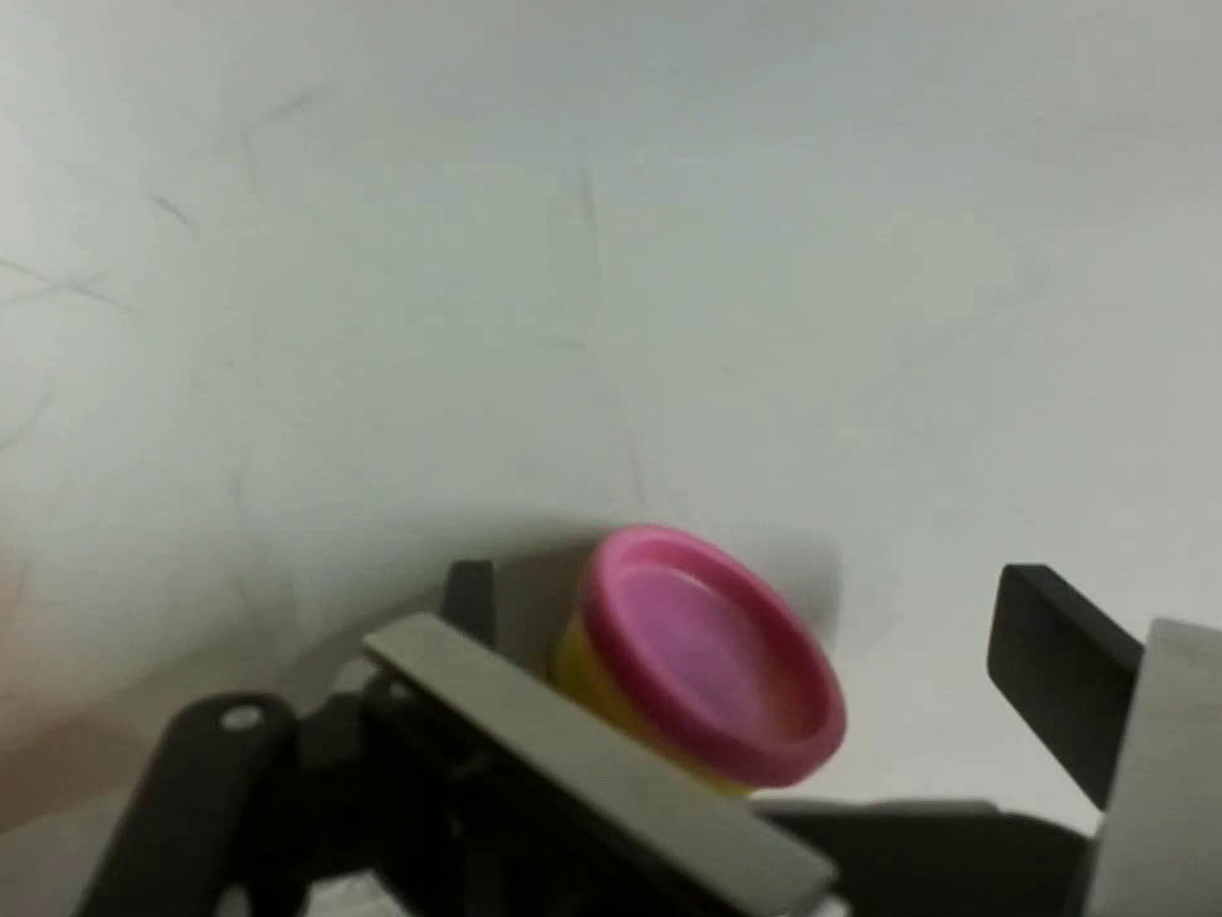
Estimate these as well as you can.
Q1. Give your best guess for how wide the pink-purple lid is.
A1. 2.1 in

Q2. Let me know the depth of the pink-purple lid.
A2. 6.7 in

